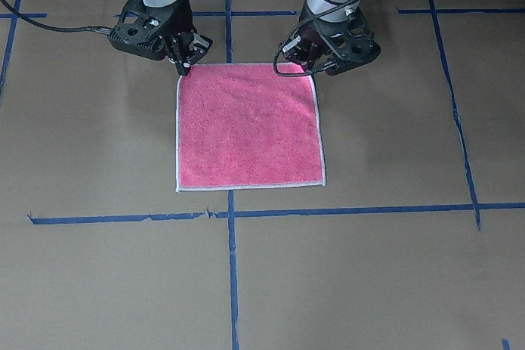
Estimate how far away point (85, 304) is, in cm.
77.2
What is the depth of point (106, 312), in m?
0.765
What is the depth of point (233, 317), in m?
0.772
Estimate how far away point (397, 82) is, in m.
0.953
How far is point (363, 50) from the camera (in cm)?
74.6
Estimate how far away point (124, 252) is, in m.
0.805
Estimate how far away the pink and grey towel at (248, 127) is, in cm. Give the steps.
Endpoints: (176, 127), (321, 127)
True size ~ 24.8 cm
Apparent size = 321 - 176 = 145 px
Focal length ~ 520 px
Depth = focal length * true size / apparent size = 520 * 24.8 / 145 = 88.9 cm
